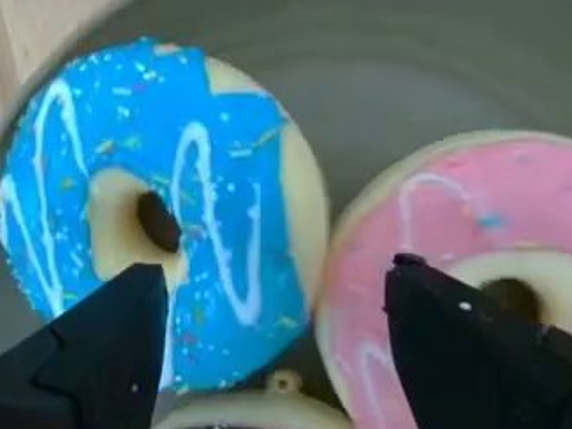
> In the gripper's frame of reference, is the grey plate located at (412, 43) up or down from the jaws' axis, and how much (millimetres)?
up: 38 millimetres
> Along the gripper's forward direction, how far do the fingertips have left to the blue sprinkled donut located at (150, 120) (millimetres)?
20 millimetres
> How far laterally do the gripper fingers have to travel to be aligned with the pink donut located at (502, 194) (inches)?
right: 1.7 inches
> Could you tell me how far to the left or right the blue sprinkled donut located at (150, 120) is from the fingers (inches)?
left: 1.0 inches
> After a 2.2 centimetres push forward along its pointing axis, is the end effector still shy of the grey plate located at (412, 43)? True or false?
true
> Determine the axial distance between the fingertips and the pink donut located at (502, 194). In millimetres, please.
6 millimetres
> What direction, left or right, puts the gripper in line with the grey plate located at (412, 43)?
right
